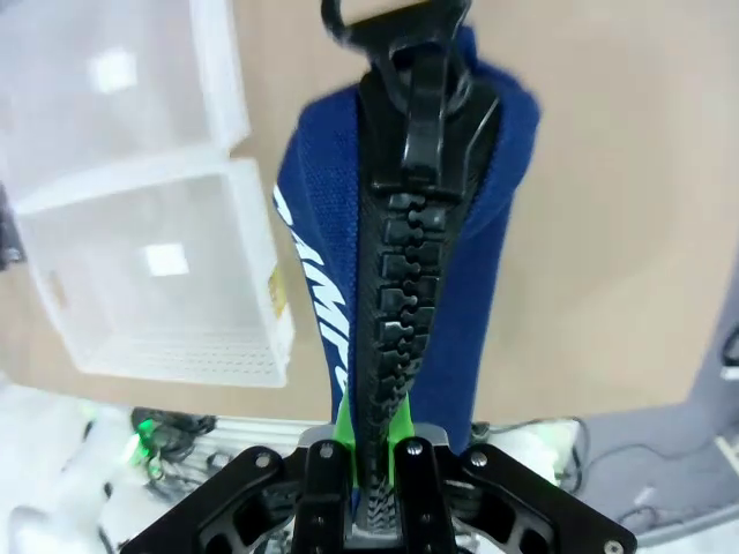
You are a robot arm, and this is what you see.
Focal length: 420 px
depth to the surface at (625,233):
13.6 inches.
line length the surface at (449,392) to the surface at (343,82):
10.6 inches.
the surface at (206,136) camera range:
13.4 inches.
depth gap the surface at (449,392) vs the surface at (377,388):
1.5 inches.
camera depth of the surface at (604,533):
2.7 inches.
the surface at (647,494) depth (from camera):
75.9 inches.
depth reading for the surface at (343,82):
12.3 inches.
